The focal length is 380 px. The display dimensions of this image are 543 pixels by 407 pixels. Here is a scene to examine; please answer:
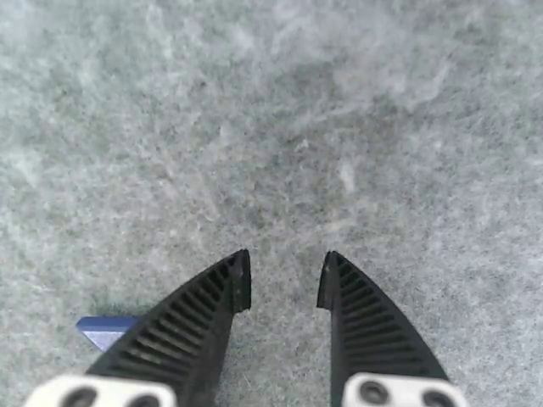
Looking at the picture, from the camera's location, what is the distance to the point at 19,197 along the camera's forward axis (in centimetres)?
13.0

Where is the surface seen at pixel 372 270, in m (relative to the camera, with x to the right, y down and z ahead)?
(0.034, 0.024, 0.140)

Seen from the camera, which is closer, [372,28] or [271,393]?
[372,28]

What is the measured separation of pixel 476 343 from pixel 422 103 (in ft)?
0.307

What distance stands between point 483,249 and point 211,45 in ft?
0.386

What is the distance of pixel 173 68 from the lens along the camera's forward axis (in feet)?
0.401

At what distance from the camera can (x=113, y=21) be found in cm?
11.9

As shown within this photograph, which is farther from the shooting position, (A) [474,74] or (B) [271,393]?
(B) [271,393]

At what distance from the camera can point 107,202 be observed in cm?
13.1

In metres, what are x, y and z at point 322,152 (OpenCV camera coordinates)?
(0.015, -0.018, 0.130)

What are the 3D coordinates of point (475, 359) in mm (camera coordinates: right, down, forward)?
(76, 60, 149)

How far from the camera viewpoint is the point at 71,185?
0.129 metres

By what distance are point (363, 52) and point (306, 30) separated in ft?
0.064

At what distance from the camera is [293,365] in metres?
0.146

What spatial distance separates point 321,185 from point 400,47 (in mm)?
51

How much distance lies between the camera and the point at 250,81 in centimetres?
12.4

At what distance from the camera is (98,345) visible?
0.135 metres

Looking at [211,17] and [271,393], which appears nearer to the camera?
[211,17]

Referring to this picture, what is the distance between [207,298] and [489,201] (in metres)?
0.102

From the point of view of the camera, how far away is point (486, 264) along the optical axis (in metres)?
0.140

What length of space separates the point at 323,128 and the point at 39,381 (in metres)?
0.141
